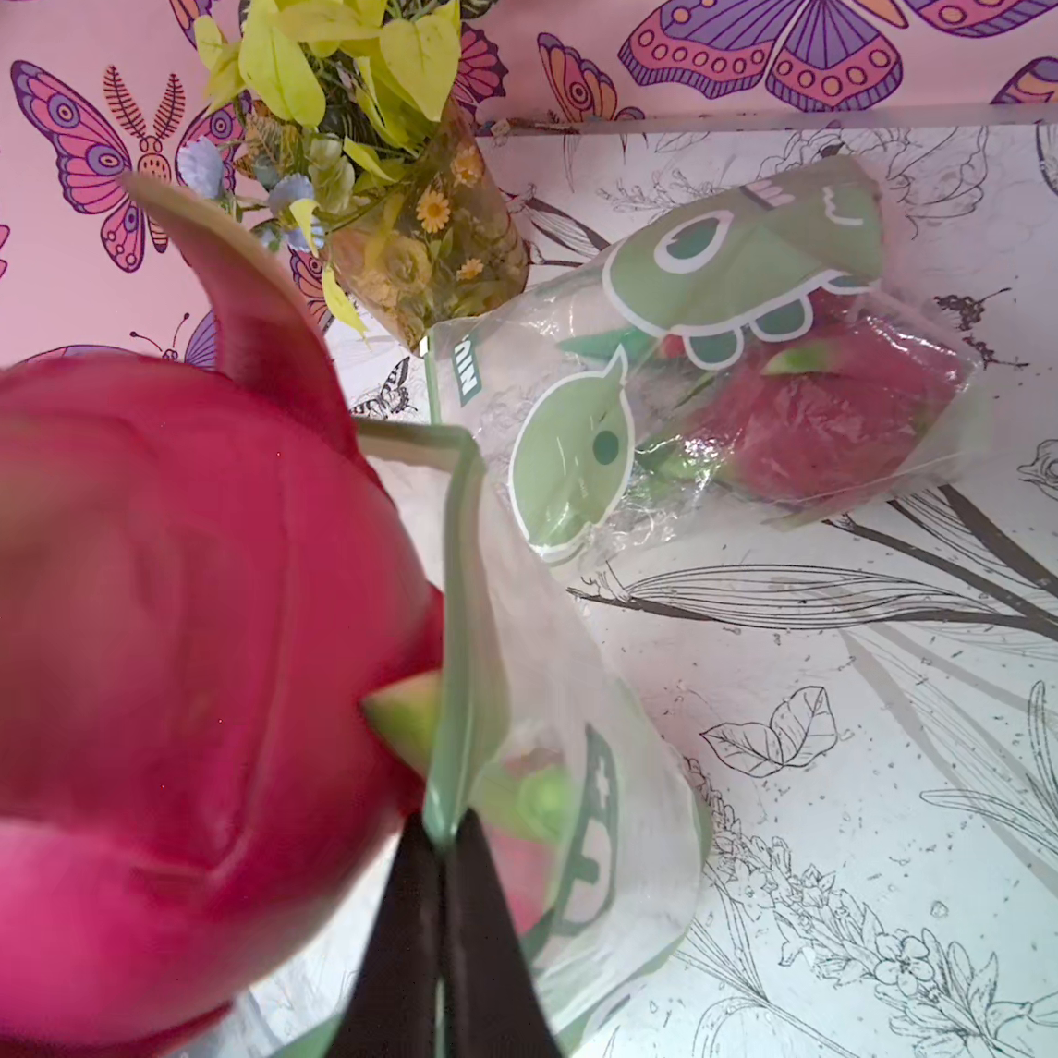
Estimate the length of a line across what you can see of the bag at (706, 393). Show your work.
Real size: about 16.2 cm
Opposite edges: (652, 223), (738, 495)
Size in the image = sqrt((738 - 652)^2 + (495 - 223)^2) = 285 px
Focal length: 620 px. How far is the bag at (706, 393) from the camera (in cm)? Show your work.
Distance from the camera = focal length * real size / size in the image = 620 * 16.2 / 285 = 35.2 cm
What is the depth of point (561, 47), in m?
0.580
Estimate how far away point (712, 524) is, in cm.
39.0
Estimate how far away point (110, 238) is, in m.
0.597
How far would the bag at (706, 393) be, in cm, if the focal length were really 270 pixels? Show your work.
Distance from the camera = focal length * real size / size in the image = 270 * 16.2 / 285 = 15.3 cm
